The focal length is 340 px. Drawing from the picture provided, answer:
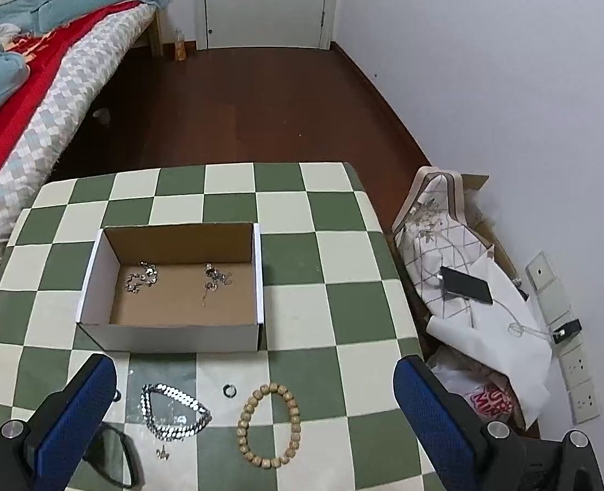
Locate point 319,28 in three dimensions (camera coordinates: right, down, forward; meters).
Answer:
(0.171, -1.501, 1.972)

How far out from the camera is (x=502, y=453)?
58 millimetres

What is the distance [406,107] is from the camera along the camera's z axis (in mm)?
1342

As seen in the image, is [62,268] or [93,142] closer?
[62,268]

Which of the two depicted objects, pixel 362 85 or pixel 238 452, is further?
pixel 362 85

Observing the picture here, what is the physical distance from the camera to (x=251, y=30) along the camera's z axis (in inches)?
75.08

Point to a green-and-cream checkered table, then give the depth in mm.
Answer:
[311, 489], 255 mm

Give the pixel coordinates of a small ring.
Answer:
[228, 388]

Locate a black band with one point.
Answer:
(118,455)

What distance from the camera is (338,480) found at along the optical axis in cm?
26.3

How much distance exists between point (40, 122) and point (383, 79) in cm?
149.1

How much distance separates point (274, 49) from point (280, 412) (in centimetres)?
230.5

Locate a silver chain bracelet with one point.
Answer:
(175,410)

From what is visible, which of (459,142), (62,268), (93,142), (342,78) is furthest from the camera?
(342,78)

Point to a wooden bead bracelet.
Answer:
(270, 424)

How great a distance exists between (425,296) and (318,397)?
1.679 ft

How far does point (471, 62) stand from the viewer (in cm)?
85.9

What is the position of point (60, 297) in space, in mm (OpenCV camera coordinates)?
(-296, 63, 332)

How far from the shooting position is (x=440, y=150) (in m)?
1.14

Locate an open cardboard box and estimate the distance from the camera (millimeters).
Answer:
(171, 327), 269 millimeters

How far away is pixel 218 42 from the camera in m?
1.93

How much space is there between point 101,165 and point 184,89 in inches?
26.98

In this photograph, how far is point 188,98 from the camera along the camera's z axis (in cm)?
147.7
